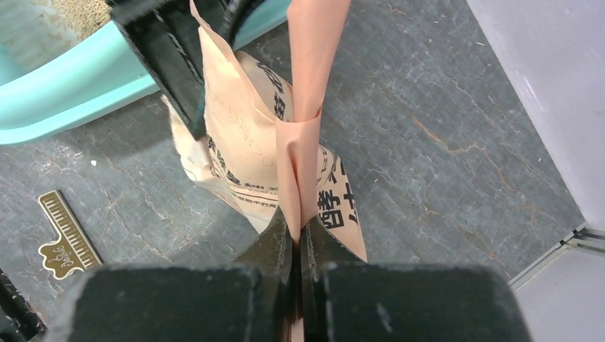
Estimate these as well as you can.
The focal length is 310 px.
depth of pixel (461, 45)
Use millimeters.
~449 millimeters

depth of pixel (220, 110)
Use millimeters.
~138 millimeters

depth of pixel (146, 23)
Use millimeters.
~182 millimeters

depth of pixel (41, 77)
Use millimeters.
~254 millimeters

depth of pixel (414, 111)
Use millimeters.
~438 millimeters

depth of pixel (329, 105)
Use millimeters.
~418 millimeters

